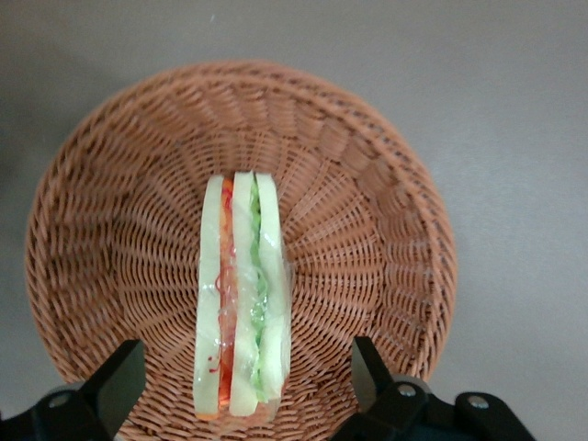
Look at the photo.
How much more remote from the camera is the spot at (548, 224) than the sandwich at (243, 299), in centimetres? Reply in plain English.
Close to 7.9 cm.
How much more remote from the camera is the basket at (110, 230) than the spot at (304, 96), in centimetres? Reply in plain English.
Close to 6.4 cm.
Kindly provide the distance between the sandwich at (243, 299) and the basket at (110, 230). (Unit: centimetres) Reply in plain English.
~14.6 cm
